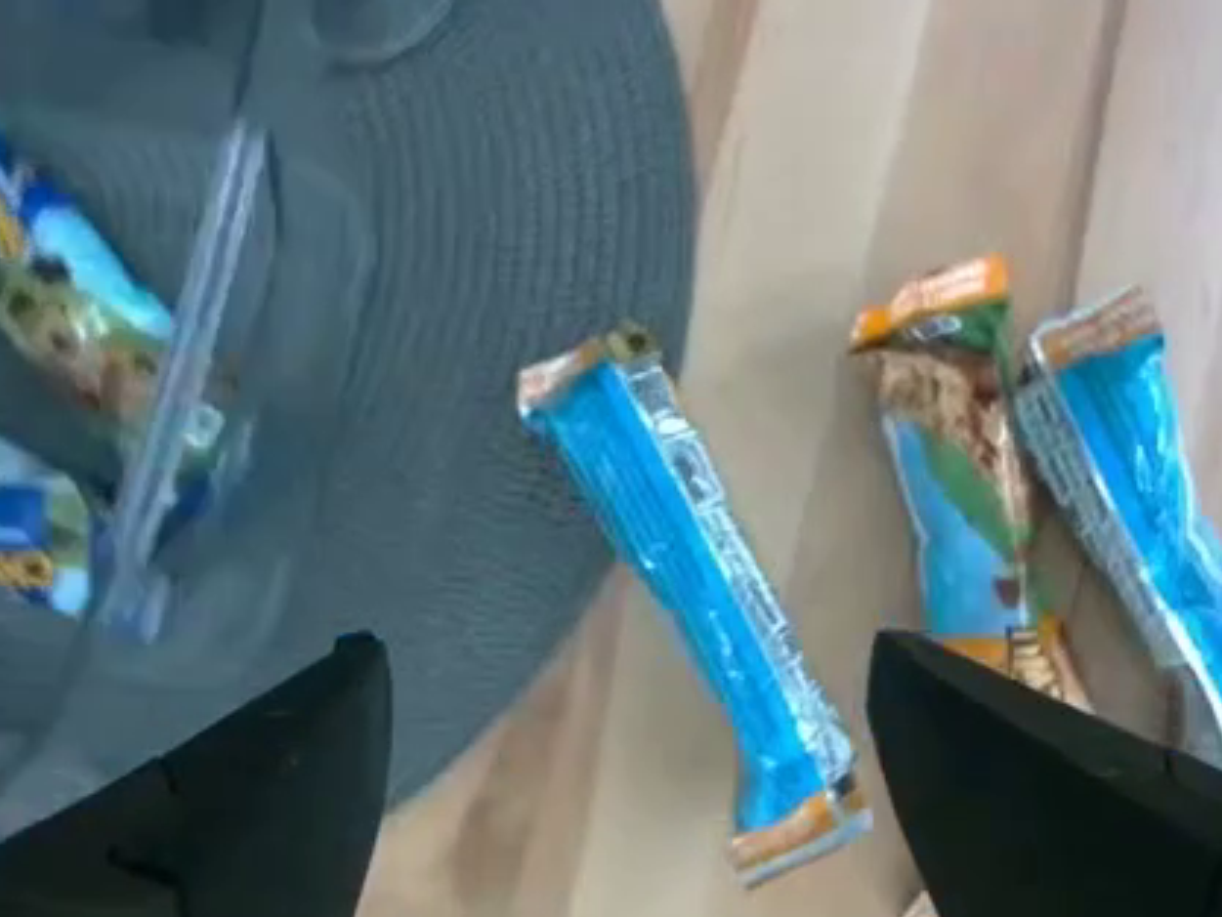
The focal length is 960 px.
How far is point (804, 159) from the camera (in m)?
0.25
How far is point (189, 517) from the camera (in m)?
0.23
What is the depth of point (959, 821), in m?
0.09
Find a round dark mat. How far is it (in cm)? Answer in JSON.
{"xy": [484, 385], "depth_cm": 24.6}
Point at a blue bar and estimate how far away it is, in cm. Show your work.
Location: (693, 596)
Endpoints: (576, 346), (819, 857)
Apparent span = √((819 − 576)² + (857 − 346)²) = 566 px
True span ≈ 13.3 cm
Distance from the camera = focal length × true span / apparent span = 960 × 13.3 / 566 = 22.6 cm
